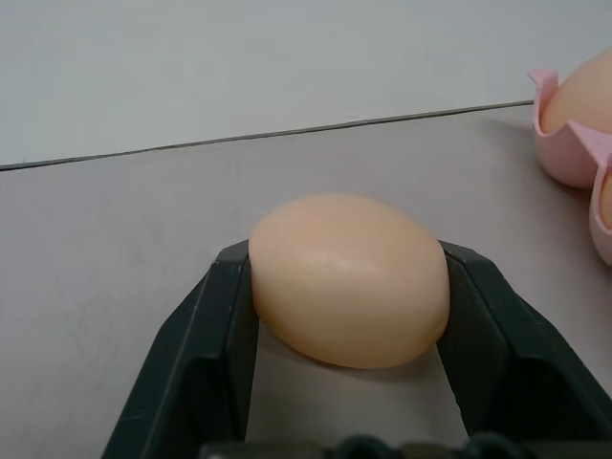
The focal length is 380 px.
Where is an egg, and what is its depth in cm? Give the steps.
Pixel: (349, 276)
Edge pixels: (252, 281), (448, 281)
Size in pixels = 448 - 252 = 196 px
True size ~ 4.2 cm
Depth = focal length * true size / size in pixels = 380 * 4.2 / 196 = 8.1 cm
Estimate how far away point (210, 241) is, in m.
0.11
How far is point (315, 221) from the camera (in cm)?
8.1
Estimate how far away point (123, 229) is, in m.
0.11
